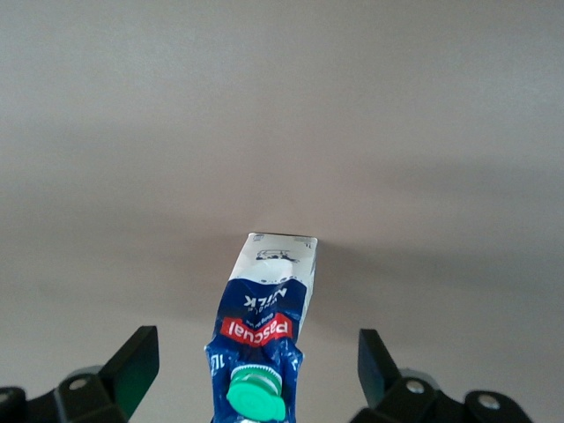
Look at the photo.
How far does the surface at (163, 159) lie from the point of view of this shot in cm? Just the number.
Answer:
36.2
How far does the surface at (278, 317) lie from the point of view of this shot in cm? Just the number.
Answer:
22.0
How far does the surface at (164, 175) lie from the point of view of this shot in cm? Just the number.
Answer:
36.7
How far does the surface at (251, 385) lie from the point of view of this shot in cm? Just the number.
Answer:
19.0
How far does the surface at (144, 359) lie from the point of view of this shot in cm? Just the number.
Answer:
13.5
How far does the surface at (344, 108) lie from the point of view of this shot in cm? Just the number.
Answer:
32.3
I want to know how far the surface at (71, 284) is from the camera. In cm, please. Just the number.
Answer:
42.8
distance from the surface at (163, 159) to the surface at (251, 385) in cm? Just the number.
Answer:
25.5
